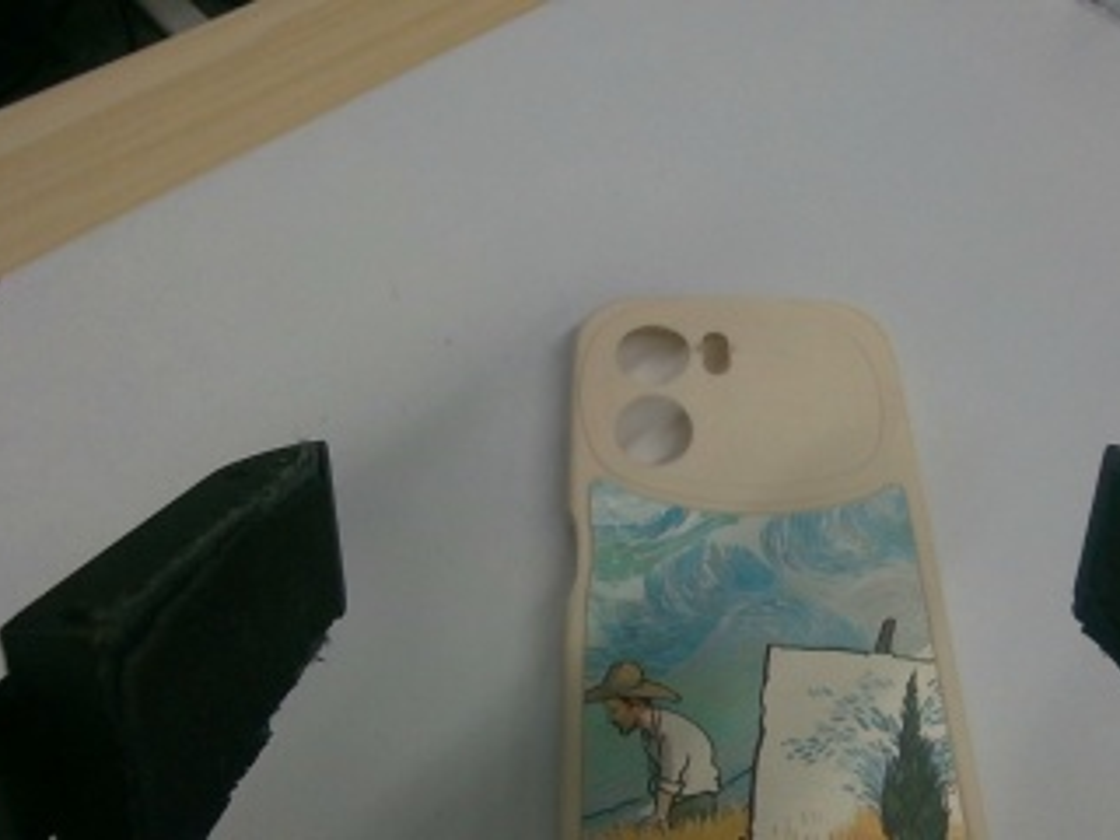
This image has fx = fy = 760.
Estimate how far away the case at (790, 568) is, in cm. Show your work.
Real span ~ 7.7 cm
Edge pixels: (575, 568), (932, 568)
Span in the image = 932 - 575 = 357 px
Depth = focal length * real span / span in the image = 760 * 7.7 / 357 = 16.4 cm
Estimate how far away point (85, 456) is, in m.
0.178
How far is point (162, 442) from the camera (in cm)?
18.1
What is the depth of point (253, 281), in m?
0.204
